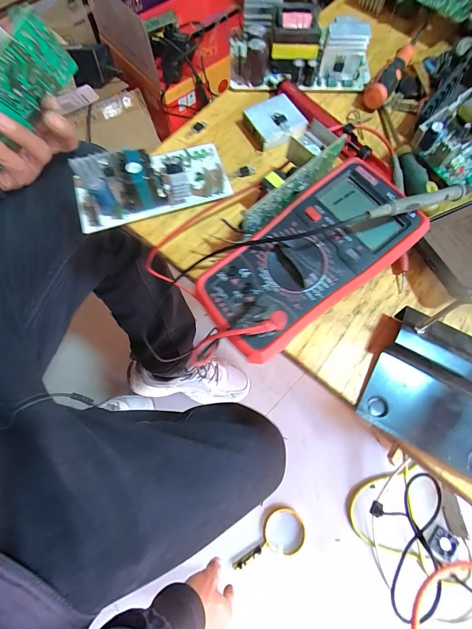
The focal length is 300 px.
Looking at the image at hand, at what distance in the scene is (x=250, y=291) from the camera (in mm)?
239

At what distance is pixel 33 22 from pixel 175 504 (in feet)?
1.510

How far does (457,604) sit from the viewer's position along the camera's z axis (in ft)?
2.082

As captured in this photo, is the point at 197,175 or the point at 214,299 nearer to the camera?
the point at 214,299

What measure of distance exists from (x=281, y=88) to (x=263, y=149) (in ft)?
0.269

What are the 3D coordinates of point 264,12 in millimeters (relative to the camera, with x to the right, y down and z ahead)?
(33, -350, 353)

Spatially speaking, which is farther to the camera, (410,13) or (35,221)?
(410,13)

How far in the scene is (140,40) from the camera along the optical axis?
2.139 feet

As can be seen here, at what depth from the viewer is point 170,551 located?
0.335m

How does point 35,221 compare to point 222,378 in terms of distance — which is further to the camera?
point 222,378

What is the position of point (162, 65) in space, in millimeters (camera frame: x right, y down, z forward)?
(-175, -593, 726)

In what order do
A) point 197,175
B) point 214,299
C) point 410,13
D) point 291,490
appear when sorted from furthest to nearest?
point 291,490 → point 410,13 → point 197,175 → point 214,299

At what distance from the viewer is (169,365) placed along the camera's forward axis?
24.32 inches

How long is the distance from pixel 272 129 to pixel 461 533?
85.6 cm

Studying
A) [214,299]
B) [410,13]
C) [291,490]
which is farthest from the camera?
[291,490]

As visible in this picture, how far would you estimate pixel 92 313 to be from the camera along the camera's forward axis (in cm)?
81.0

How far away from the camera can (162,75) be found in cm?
72.8

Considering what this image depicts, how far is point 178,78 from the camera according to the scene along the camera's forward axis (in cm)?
72.4

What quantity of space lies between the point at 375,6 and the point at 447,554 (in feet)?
3.289

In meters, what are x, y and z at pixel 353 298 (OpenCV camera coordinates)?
(0.107, -0.015, 0.278)

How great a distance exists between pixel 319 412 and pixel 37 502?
60.4 centimetres

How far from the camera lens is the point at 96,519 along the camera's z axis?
1.021 ft

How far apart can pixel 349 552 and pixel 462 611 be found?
22.9cm
